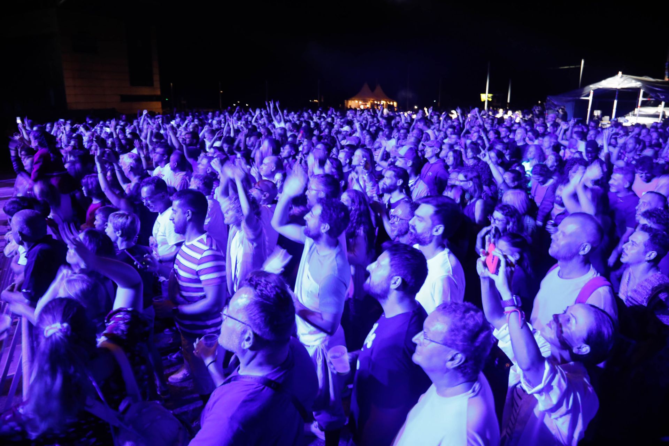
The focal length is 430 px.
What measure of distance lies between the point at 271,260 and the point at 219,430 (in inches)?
61.9

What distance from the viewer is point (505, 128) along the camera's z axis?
11516 millimetres

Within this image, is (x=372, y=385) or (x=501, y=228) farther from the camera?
(x=501, y=228)

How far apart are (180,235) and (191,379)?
45.9 inches

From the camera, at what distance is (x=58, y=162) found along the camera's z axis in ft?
18.1

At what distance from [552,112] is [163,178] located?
22466mm

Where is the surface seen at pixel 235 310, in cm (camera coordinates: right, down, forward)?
(-37, 33, 163)

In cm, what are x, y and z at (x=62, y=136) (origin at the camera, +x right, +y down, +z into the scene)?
(-644, -205, 1023)

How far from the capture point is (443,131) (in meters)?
10.6

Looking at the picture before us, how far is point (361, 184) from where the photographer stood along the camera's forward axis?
4844mm

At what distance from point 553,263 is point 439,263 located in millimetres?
3354

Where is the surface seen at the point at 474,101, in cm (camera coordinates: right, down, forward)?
(1424, -1237, 4388)

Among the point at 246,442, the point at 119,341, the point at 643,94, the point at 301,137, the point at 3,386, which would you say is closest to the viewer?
the point at 246,442

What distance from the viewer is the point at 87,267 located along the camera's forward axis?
7.61 ft

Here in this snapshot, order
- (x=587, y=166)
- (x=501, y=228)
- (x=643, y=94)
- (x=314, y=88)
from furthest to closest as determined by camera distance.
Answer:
(x=314, y=88) → (x=643, y=94) → (x=587, y=166) → (x=501, y=228)

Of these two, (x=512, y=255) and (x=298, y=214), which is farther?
(x=298, y=214)

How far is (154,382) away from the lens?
6.53 ft

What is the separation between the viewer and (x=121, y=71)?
1165 inches

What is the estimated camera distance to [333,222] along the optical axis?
2.47 meters

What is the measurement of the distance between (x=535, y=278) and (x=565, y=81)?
4055 cm

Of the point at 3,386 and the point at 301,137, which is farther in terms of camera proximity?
the point at 301,137

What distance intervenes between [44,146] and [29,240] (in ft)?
12.0

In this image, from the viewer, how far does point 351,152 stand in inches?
253
